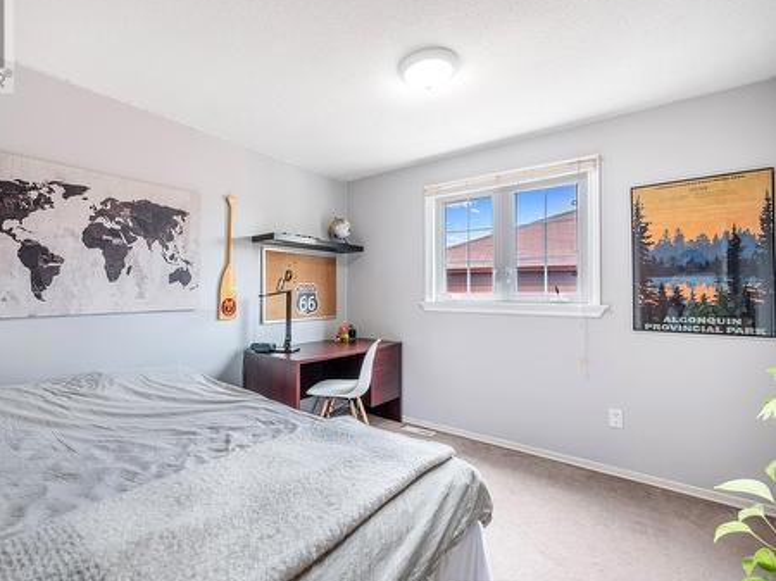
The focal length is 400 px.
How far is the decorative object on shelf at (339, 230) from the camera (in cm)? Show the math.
Endpoints: (340, 216), (340, 241)
Real span ~ 23.3 cm
Span in pixels = 241 - 216 = 25 px
Distance from the camera = focal length * real span / span in pixels = 400 * 23.3 / 25 = 372.8 cm
